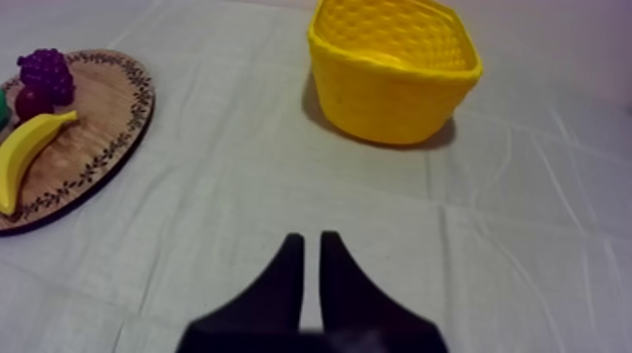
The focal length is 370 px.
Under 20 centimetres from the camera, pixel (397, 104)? nope
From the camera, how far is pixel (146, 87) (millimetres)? 378 millimetres
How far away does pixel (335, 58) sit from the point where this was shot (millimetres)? 309 millimetres
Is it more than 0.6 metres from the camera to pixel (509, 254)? nope
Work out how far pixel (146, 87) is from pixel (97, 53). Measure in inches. 5.5 inches
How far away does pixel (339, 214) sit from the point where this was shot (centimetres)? 32.0 centimetres
